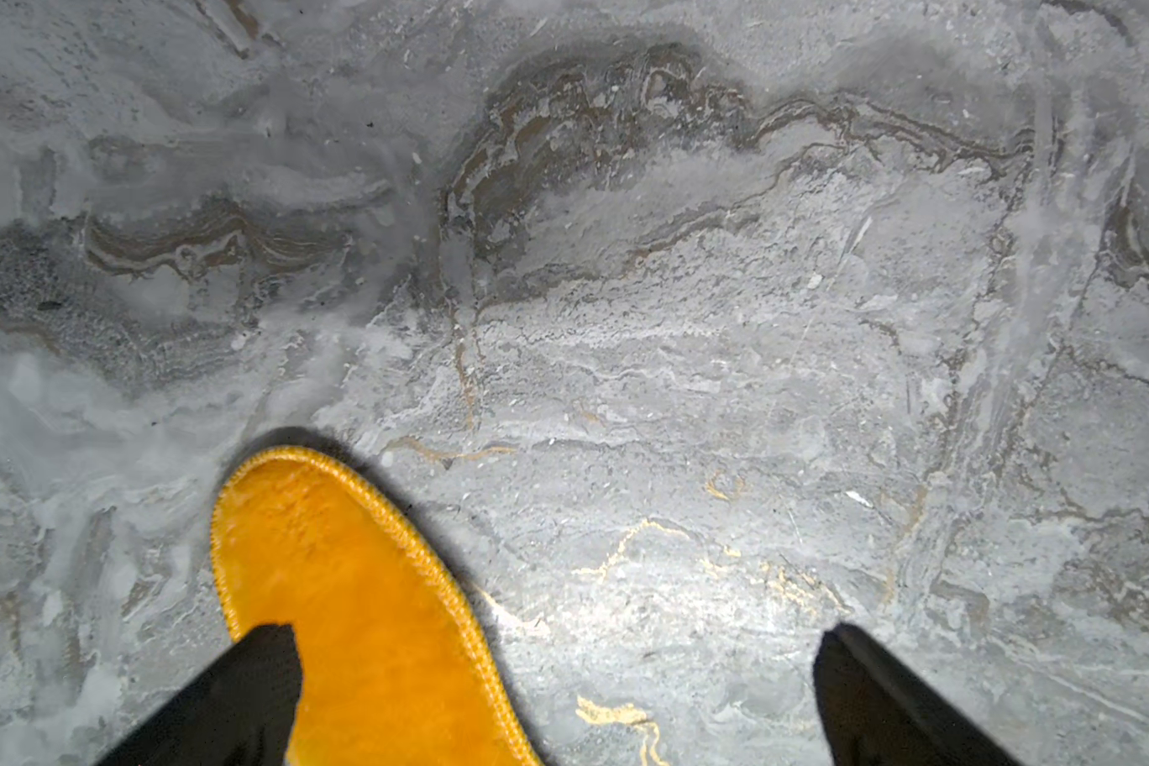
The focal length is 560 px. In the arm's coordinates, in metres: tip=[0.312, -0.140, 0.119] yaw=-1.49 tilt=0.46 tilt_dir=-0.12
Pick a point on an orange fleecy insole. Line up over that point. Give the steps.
Orange fleecy insole: pixel (412, 745)
Spot straight below the gripper: (531, 485)
Gap right in the picture: about -0.042 m
Gap up in the picture: about -0.085 m
Picture right, in the arm's axes = (cos(yaw), sin(yaw)) = (cos(-1.49), sin(-1.49)) = (0.081, -0.997)
Picture up, in the arm's axes = (-sin(yaw), cos(yaw)) = (0.997, 0.081)
Move = gap right * picture right + gap up * picture up = -0.042 * (0.081, -0.997) + (-0.085) * (0.997, 0.081) = (-0.088, 0.035) m
New position = tip + move = (0.312, -0.140) + (-0.088, 0.035) = (0.224, -0.105) m
Distance to move = sqrt((-0.088)^2 + 0.035^2) = 0.095 m
Lined up before moving (within 0.02 m)? 0.095 >= 0.02, so no
